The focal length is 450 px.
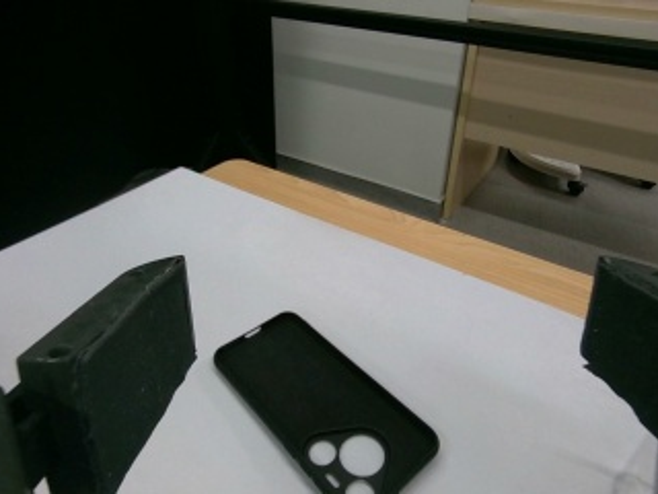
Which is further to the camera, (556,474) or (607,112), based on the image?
(607,112)

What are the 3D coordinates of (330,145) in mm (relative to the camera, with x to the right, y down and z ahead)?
(7, -403, 1770)

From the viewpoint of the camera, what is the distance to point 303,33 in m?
1.59

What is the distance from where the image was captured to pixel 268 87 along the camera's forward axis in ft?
4.90

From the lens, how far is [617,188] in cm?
185.0

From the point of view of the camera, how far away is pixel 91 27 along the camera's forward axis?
1.21 metres

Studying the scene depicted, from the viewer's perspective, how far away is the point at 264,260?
0.45 metres

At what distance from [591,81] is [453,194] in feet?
1.85

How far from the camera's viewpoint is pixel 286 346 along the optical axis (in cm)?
35.6

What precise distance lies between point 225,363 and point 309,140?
156.2 cm

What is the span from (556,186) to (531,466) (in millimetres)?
1840

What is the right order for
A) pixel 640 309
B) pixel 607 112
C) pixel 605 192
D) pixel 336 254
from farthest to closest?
pixel 605 192
pixel 607 112
pixel 336 254
pixel 640 309

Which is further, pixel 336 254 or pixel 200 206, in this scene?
pixel 200 206

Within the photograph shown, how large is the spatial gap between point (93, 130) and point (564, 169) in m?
1.69

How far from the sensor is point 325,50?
1570 millimetres

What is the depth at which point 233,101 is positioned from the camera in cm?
153.3

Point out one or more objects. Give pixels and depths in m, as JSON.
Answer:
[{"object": "case", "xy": [323, 406], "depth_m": 0.312}]

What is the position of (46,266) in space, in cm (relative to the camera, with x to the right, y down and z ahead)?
(-27.6, 1.9, 44.6)
